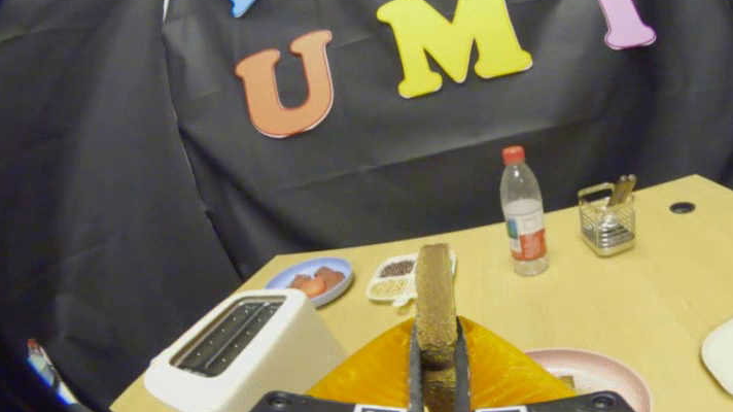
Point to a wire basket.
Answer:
[605,221]

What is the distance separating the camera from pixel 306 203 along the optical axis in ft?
3.23

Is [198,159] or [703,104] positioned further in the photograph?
[198,159]

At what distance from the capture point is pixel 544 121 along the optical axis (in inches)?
28.69

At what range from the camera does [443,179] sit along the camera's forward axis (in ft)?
2.83

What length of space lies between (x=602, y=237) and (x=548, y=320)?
19.3cm

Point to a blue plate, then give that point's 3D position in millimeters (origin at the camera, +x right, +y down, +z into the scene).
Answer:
[340,288], at (-57, 184, 629)

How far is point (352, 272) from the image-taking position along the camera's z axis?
0.67m

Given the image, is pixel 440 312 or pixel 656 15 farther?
pixel 656 15

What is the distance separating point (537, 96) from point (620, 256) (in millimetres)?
522

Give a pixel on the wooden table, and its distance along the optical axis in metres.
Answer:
(659, 279), 0.317 metres

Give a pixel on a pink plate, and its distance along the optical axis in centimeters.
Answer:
(608, 376), 21.3 centimeters

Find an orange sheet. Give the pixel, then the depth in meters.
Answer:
(371, 376), 0.099 meters

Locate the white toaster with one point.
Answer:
(237,355)

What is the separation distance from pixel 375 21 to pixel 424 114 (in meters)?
0.34

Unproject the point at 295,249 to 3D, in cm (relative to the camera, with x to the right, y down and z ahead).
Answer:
(-23.3, 16.3, 105.4)

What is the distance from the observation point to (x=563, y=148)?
2.421 ft

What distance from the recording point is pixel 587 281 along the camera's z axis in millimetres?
403

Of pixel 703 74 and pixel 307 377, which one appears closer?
pixel 307 377

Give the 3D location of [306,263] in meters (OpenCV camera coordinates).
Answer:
(-0.151, 0.159, 0.789)

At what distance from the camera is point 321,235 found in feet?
3.31

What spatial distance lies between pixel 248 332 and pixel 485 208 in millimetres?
734

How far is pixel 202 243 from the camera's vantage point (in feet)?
3.20
